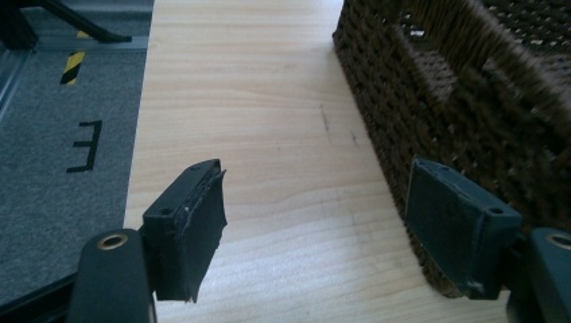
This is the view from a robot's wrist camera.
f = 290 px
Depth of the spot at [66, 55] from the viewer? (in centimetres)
114 cm
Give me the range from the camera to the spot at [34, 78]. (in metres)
1.06 m
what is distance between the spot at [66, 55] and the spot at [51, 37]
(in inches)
6 in
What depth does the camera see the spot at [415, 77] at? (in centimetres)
18 cm
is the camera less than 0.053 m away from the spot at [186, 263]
No
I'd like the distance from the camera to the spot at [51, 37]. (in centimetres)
119 cm
